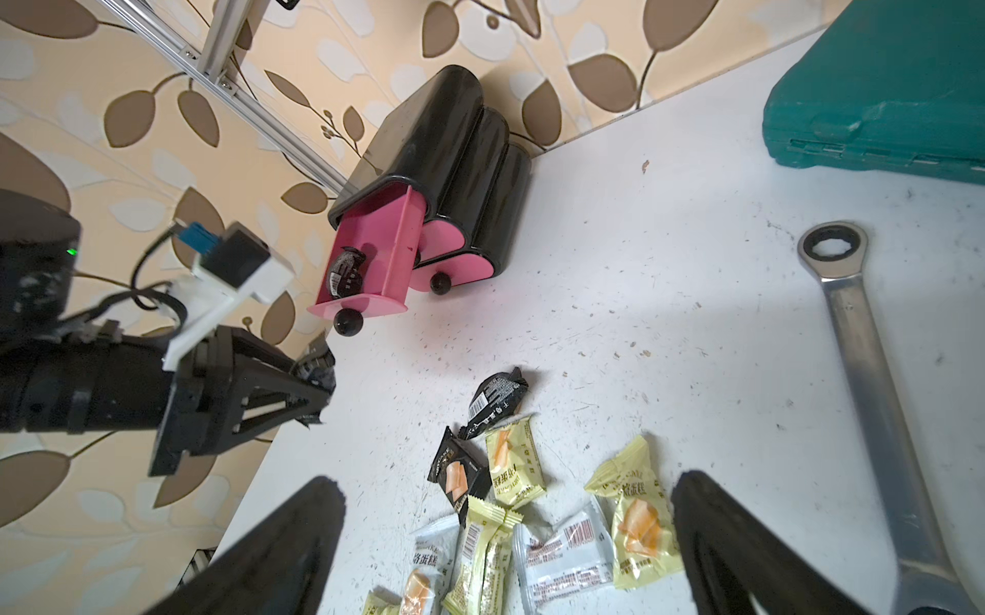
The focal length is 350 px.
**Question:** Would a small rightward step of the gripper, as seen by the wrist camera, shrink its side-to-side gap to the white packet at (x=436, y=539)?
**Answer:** no

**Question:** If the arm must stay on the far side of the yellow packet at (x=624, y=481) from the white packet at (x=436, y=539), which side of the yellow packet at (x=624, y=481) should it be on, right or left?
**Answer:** right

